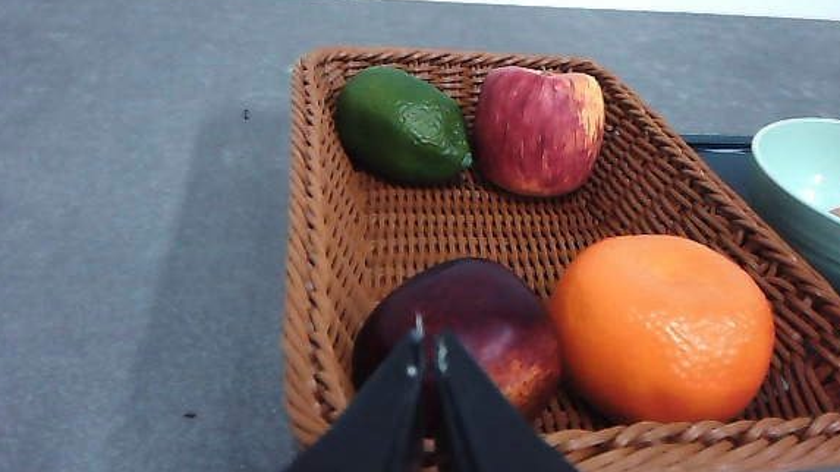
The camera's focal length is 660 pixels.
For the green lime-shaped fruit near <402, 128>, is its width over 100 millimeters?
No.
I'm trying to figure out if the wide brown woven wicker basket near <362, 233> or the dark red apple near <469, 296> is closer to the camera. Which?
That's the dark red apple.
Which object has the greater depth, the large orange near <666, 326> or the green lime-shaped fruit near <402, 128>?
Looks like the green lime-shaped fruit.
